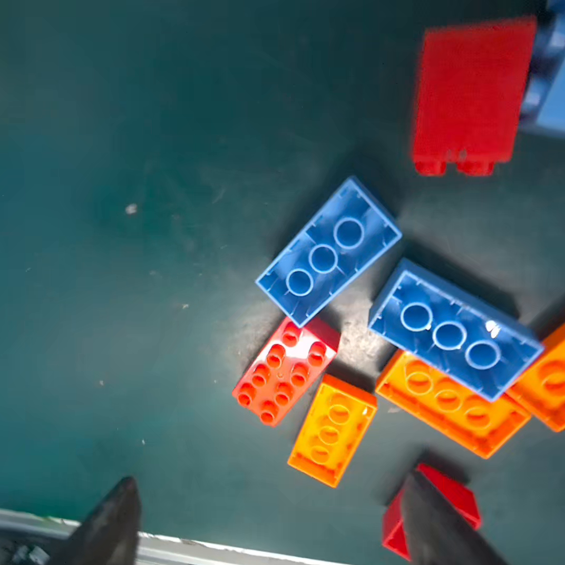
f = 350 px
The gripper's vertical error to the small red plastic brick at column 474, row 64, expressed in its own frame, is 10.2 cm up.
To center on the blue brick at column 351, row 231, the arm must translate right.
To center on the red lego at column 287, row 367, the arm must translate right.
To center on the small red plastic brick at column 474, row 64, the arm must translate right.
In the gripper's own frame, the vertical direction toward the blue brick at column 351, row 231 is up.
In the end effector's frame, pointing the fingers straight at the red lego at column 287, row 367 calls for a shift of 1.4 cm right and 2.5 cm down.
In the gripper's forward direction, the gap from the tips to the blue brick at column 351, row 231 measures 9.2 cm.
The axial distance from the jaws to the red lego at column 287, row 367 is 9.3 cm.
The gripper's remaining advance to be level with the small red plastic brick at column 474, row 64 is 7.6 cm.
